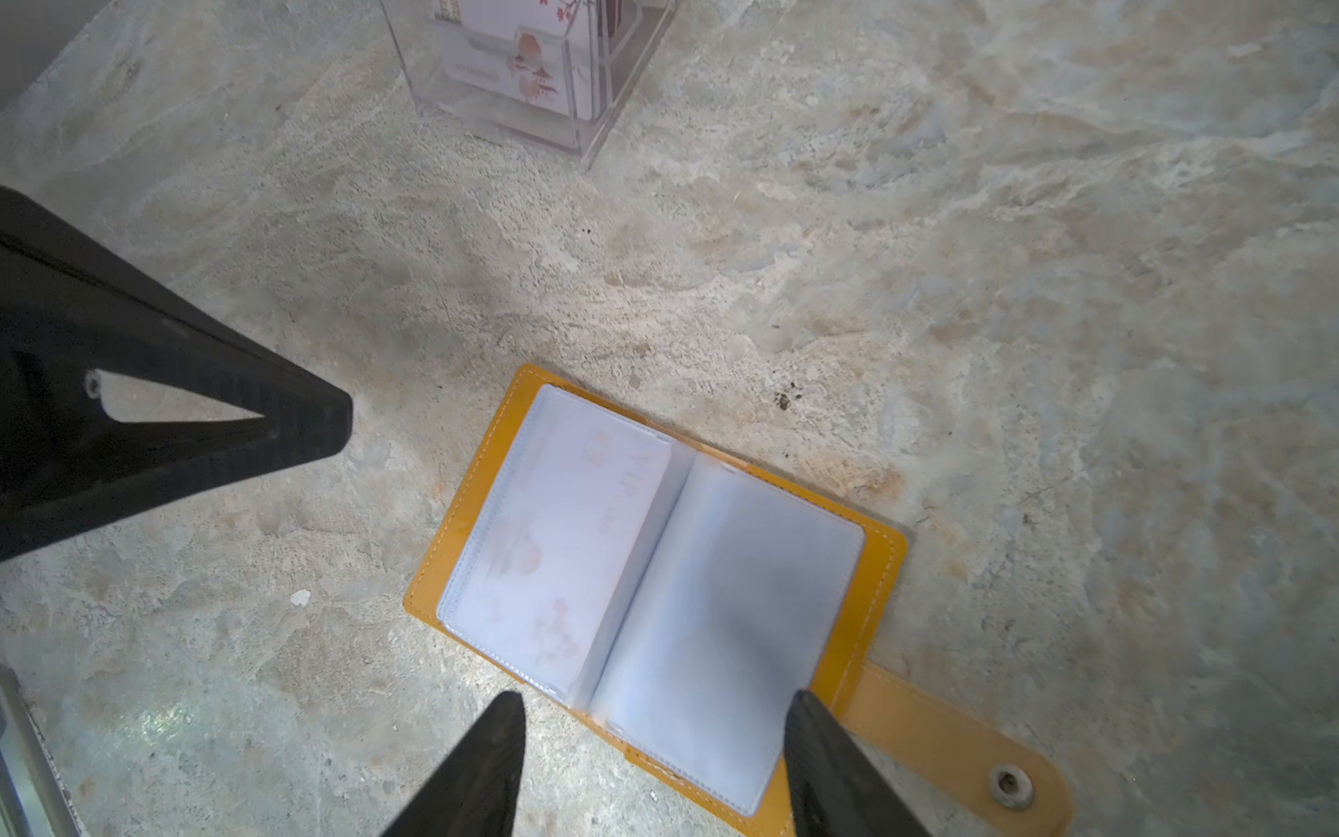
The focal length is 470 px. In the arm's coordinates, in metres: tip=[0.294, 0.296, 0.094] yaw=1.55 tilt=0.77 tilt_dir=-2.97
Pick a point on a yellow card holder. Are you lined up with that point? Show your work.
Yellow card holder: pixel (941, 742)
Spot straight below the gripper: (679, 667)
Gap right in the picture ≈ 0.078 m
Gap up in the picture ≈ -0.017 m
Picture right, in the arm's axes = (cos(yaw), sin(yaw)) = (cos(1.55), sin(1.55)) = (0.021, 1.000)
Picture up, in the arm's axes = (-sin(yaw), cos(yaw)) = (-1.000, 0.021)
Move = gap right × picture right + gap up × picture up = 0.078 × (0.021, 1.000) + (-0.017) × (-1.000, 0.021) = (0.019, 0.078) m
Target = tip + move = (0.294, 0.296) + (0.019, 0.078) = (0.313, 0.374) m
Length of the move = √(0.019² + 0.078²) = 0.080 m
Lined up (within 0.02 m)? 0.080 ≥ 0.02, so no
